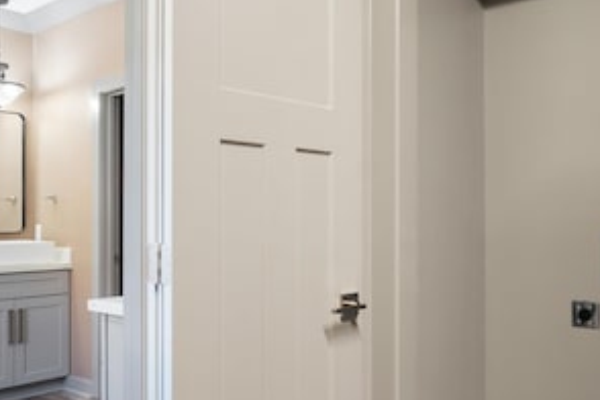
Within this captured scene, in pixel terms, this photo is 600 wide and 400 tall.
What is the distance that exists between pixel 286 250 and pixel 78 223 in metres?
3.39

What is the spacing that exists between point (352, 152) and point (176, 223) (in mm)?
646

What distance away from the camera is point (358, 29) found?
1.87 metres

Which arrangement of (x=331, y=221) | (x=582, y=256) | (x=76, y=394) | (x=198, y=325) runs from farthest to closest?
(x=76, y=394) → (x=582, y=256) → (x=331, y=221) → (x=198, y=325)

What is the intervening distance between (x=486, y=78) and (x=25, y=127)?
12.2 ft

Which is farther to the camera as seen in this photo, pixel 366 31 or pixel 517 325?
pixel 517 325

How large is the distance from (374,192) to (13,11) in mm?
3926

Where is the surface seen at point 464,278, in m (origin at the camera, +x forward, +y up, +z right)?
(2.60, -0.35, 0.74)

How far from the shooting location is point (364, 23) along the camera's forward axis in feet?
6.73

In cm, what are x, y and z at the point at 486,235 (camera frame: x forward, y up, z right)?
(276, -17, 89)

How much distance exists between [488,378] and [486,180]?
926mm

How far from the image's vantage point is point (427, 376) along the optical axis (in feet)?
7.72

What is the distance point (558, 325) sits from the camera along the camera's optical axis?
252 cm

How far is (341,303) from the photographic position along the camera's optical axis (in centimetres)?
178

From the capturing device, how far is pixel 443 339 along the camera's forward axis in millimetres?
2459

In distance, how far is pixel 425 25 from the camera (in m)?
2.42

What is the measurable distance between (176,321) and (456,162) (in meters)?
1.59

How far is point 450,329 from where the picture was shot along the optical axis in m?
2.50

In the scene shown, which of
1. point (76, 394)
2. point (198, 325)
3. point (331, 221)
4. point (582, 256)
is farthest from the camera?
point (76, 394)

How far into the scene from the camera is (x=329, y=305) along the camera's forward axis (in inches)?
68.9

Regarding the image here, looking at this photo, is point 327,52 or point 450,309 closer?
point 327,52

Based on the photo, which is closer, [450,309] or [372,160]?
[372,160]

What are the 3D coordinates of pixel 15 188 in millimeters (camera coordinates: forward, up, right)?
(4892, 78, -2161)
